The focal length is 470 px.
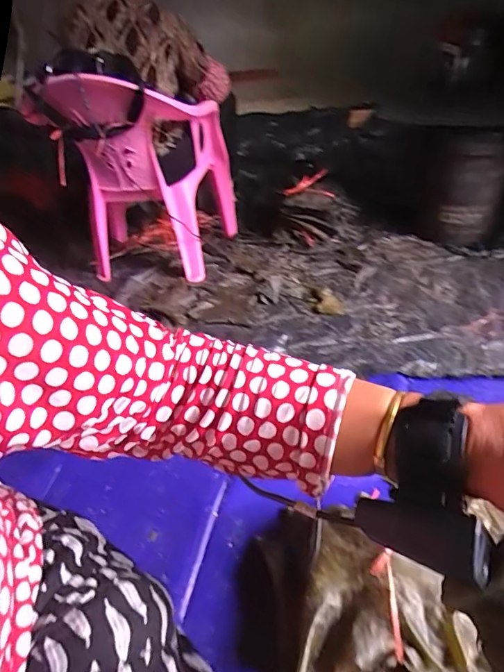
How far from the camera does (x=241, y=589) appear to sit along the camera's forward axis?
2.429ft

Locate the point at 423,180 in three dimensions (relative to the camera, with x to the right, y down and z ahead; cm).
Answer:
(58.1, -52.5, 157.7)

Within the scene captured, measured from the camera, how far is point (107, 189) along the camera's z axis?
142.0 centimetres

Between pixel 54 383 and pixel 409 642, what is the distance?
546mm

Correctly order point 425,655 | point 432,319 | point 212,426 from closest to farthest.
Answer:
point 212,426
point 425,655
point 432,319

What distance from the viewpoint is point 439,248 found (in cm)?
155.1

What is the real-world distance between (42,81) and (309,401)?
1.202 m

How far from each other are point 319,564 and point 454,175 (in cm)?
128.8

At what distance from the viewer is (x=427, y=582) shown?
1.985ft

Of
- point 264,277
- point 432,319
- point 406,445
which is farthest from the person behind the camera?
point 264,277

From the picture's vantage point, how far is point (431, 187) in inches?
62.09

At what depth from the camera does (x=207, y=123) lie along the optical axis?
141.5 cm

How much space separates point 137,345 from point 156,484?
2.291 ft

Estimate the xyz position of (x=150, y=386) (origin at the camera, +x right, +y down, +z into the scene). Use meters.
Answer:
(-0.064, 0.032, 0.296)

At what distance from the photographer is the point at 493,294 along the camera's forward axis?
131.4cm

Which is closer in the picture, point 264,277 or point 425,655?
point 425,655

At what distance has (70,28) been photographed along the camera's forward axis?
1297mm

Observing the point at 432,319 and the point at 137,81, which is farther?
the point at 432,319

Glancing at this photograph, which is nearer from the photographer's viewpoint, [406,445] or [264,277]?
[406,445]

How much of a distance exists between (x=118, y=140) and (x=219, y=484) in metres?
0.952

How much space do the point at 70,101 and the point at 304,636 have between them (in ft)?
4.064

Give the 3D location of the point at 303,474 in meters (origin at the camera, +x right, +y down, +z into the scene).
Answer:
(0.033, 0.088, 0.297)

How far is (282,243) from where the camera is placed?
5.365 feet
